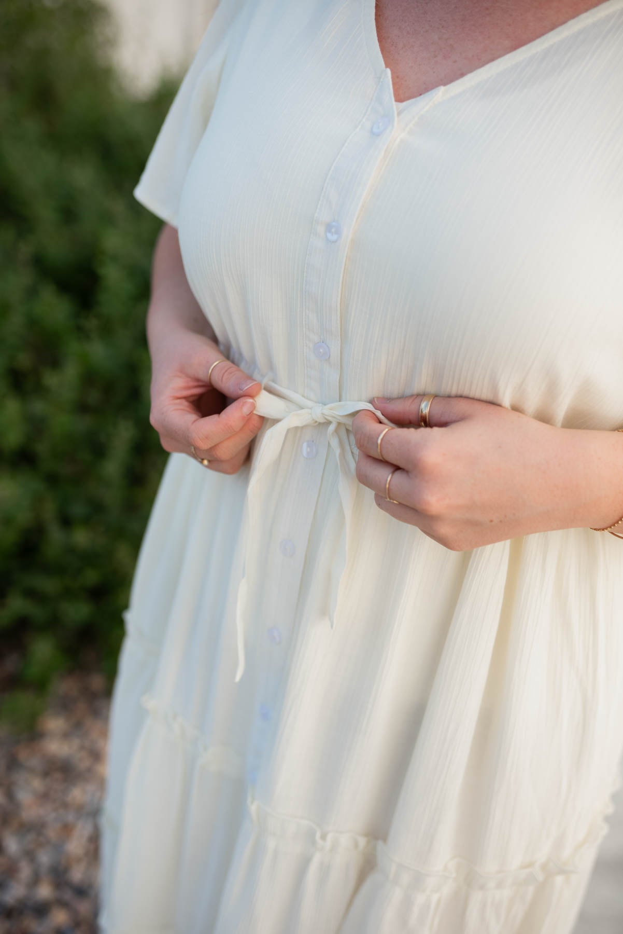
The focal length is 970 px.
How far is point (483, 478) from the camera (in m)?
0.47
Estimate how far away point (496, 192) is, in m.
0.46
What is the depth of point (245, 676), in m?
0.61
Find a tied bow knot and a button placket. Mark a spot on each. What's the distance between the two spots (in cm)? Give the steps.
Tied bow knot: pixel (260, 462), depth ~ 55.3 cm
Button placket: pixel (315, 386), depth ~ 53.7 cm
Offset in the image plane ~ 5.2 cm
Depth offset = 55.3 - 53.7 = 1.6 cm
Distance = sqrt(offset in the image plane**2 + depth offset**2) = sqrt(5.2**2 + 1.6**2) = 5.4 cm
